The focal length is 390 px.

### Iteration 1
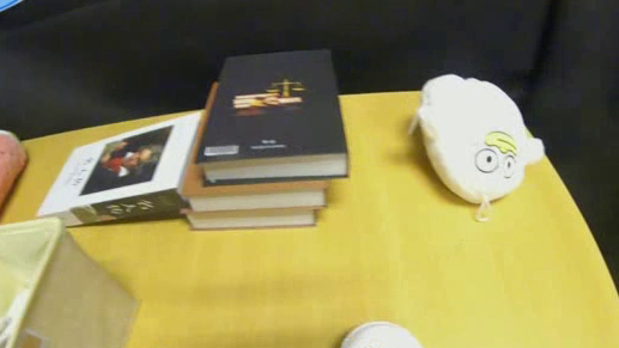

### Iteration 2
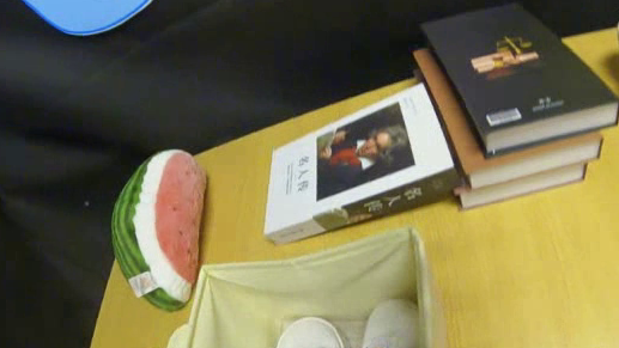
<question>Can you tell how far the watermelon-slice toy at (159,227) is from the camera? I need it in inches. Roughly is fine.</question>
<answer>21 in</answer>
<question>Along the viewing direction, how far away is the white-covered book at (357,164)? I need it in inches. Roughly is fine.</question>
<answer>19 in</answer>
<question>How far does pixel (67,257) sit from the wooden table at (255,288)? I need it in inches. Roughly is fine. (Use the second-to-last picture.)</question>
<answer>8 in</answer>
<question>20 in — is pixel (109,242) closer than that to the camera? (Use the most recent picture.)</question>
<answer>no</answer>
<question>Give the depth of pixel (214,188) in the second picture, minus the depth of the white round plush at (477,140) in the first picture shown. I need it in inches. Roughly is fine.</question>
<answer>10 in</answer>
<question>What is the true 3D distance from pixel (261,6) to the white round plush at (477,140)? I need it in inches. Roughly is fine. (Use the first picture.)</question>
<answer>19 in</answer>
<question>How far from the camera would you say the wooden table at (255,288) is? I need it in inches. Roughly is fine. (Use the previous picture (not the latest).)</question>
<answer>16 in</answer>
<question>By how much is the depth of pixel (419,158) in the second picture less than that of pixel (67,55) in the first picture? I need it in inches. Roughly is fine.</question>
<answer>9 in</answer>
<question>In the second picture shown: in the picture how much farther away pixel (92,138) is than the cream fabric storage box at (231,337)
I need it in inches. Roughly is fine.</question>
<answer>18 in</answer>
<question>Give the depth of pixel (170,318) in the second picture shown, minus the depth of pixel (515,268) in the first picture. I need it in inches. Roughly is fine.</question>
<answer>5 in</answer>
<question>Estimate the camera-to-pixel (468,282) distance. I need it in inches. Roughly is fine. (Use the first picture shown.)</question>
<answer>15 in</answer>
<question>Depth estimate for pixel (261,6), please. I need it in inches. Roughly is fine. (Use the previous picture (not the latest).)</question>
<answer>26 in</answer>
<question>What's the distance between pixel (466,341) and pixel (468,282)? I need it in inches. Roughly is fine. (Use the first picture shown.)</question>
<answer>3 in</answer>
